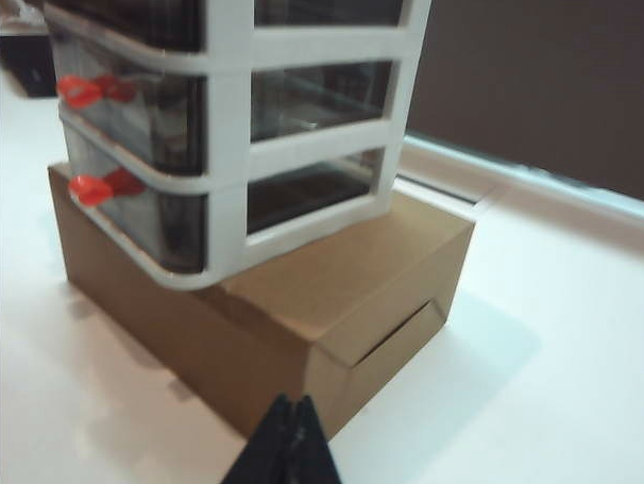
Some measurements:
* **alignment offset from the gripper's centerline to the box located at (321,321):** left: 0.002 m, down: 0.072 m
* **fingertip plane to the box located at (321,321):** 0.105 m
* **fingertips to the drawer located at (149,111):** left: 0.073 m, up: 0.018 m, forward: 0.131 m
